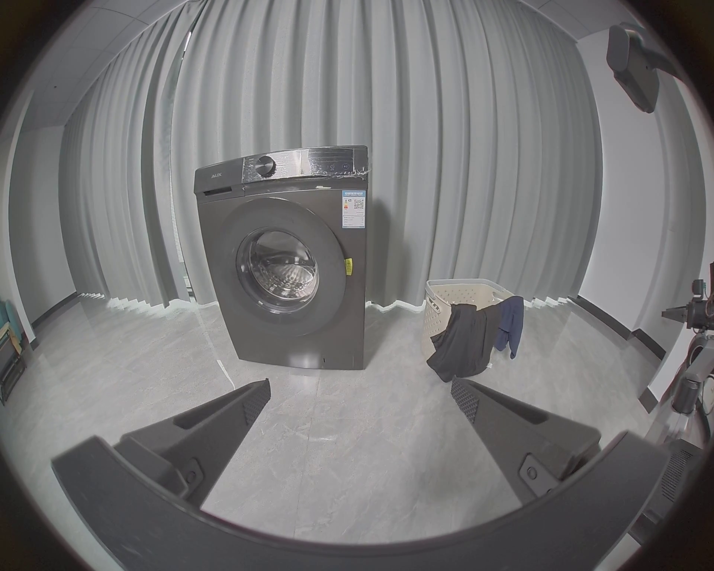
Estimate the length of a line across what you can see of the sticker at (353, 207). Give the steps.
Physical size ≈ 10.8 cm
Edge pixels: (353, 190), (353, 228)
Size in pixels = 228 - 190 = 38 px
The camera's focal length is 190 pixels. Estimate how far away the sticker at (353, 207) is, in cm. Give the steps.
Distance = focal length × physical size / size in pixels = 190 × 10.8 / 38 = 54.0 cm
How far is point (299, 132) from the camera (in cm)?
89.0
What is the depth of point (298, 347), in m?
0.735
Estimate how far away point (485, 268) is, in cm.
119.8
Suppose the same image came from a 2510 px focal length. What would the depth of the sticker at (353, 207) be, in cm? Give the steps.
Distance = focal length × physical size / size in pixels = 2510 × 10.8 / 38 = 713.4 cm
